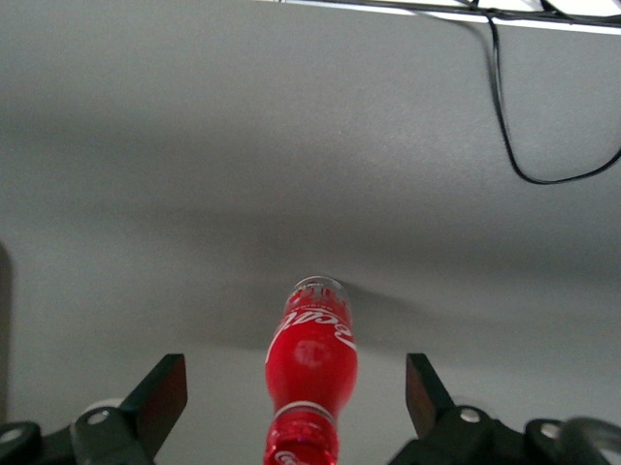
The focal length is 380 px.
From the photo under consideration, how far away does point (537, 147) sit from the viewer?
289 millimetres

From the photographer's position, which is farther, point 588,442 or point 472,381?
point 472,381

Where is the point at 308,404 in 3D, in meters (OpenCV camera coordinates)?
(-0.003, 0.069, 0.149)

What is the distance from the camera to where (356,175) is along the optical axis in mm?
297

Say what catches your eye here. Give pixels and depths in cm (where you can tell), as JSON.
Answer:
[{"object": "black cable", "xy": [505, 129]}, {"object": "coke bottle", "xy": [312, 354], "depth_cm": 18.0}]

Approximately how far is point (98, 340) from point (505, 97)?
1.283ft

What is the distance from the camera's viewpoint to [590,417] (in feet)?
1.026

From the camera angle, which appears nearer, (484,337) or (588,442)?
(588,442)

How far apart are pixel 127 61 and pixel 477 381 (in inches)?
15.29

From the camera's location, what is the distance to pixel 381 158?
0.295m

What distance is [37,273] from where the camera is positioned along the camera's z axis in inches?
12.52

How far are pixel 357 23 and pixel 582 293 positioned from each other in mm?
280

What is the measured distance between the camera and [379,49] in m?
0.285

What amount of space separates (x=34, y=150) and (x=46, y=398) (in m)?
0.219

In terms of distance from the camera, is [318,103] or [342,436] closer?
[318,103]

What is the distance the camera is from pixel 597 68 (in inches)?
11.04

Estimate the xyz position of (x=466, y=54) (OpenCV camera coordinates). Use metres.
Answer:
(0.115, -0.136, 0.283)

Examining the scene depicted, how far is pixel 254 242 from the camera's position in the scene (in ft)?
1.007
